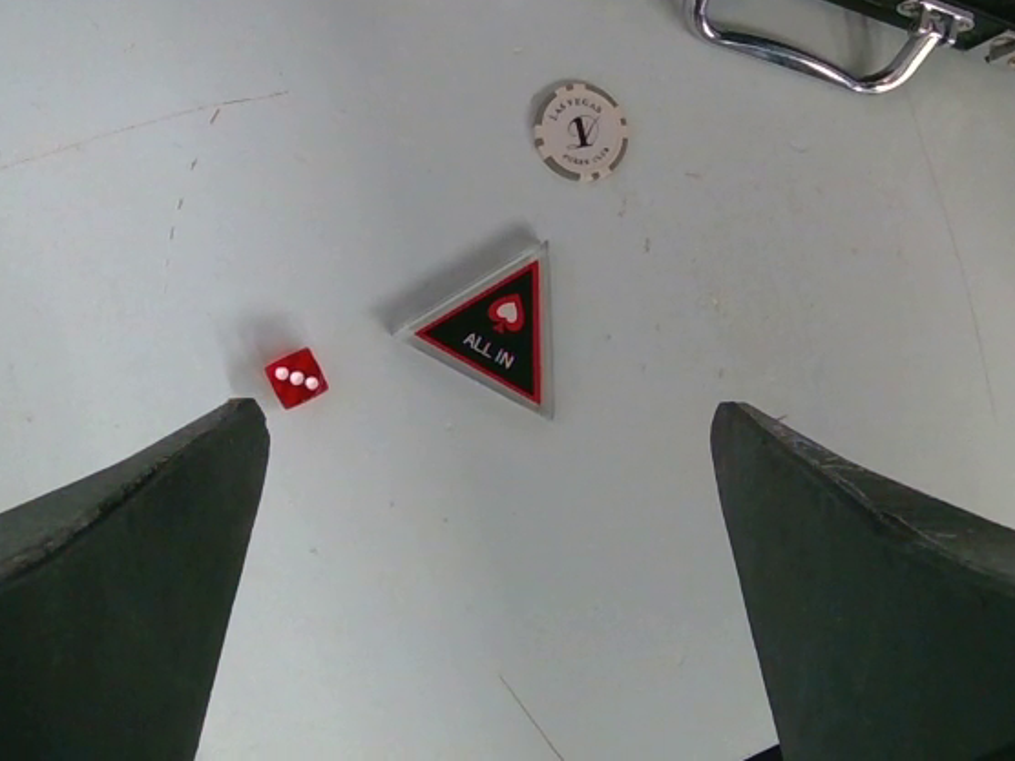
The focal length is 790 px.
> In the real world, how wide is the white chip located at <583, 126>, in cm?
4.0 centimetres
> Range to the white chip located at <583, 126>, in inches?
12.6 inches
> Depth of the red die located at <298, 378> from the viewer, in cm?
27.5 centimetres
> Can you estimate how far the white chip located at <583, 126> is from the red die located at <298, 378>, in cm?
15.2 centimetres
